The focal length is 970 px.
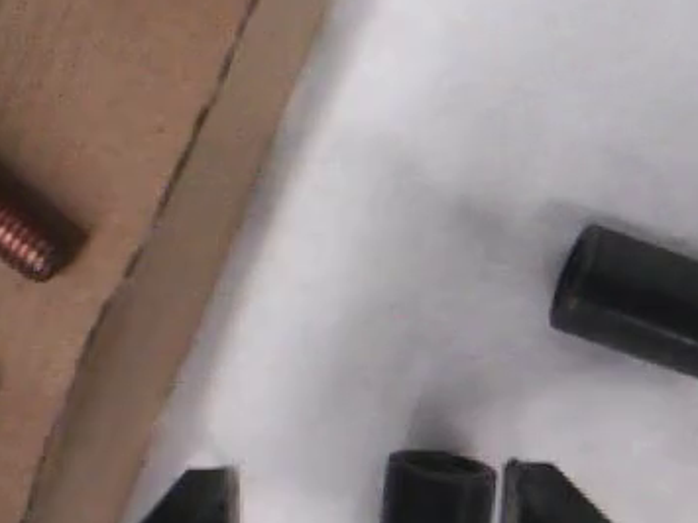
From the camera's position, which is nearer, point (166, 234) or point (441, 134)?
point (166, 234)

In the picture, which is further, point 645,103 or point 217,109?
point 645,103

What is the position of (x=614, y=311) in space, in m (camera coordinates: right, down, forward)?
(0.040, 0.008, 0.145)

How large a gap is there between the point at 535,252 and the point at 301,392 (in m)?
0.046

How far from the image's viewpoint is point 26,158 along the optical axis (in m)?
0.163

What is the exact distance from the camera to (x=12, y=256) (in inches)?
6.01

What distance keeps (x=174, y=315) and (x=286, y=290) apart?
0.026 meters

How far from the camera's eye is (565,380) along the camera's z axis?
0.532 feet

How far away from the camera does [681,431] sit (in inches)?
6.36

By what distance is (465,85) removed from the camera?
0.532 feet

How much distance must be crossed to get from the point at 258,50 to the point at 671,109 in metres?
0.074

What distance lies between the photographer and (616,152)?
0.529 ft

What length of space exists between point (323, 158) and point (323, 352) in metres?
0.033

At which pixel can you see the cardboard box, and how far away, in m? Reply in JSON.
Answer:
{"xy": [152, 266], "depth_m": 0.123}

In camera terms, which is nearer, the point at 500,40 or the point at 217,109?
the point at 217,109

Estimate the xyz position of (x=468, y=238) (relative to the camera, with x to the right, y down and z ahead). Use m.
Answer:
(0.020, -0.004, 0.163)

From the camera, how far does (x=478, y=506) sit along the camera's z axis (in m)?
0.150

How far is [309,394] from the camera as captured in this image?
0.164m
